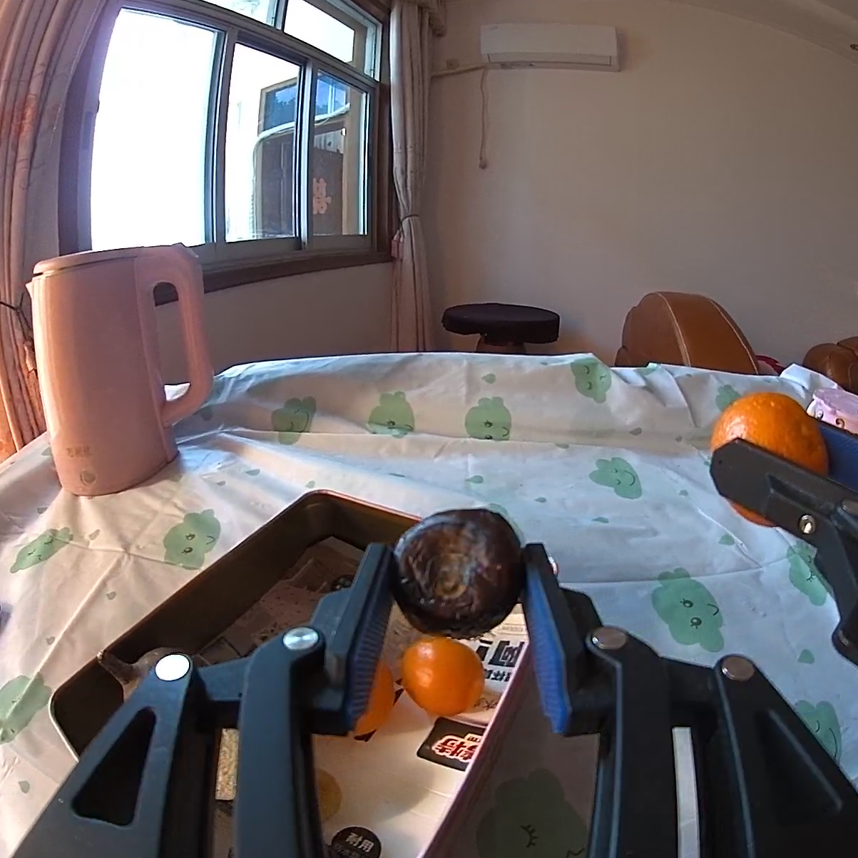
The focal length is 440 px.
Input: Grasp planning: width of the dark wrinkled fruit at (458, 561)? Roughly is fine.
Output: 3 centimetres
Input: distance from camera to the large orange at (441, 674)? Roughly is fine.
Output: 16 centimetres
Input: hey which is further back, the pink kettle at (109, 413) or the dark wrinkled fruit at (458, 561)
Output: The pink kettle
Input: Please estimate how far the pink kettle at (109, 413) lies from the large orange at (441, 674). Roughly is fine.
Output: 35 centimetres
